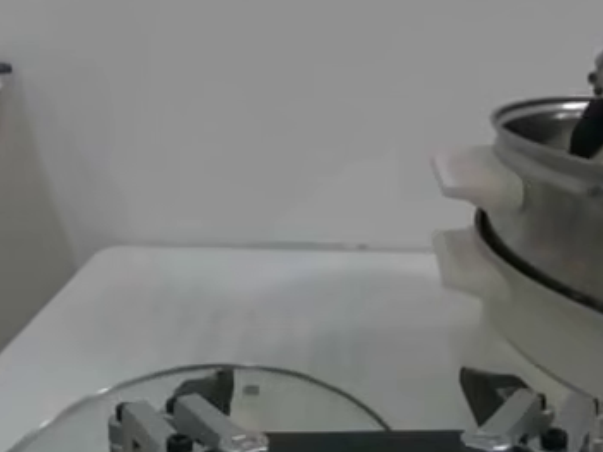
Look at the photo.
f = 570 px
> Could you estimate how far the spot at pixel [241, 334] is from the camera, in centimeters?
53.1 cm
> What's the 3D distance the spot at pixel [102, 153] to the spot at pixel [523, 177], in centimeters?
52.6 cm
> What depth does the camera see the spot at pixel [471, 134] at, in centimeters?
64.9 cm
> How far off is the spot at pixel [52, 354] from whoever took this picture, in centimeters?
50.3 cm
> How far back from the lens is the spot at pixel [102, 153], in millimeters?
689 mm
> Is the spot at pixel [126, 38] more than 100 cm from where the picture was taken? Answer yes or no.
no
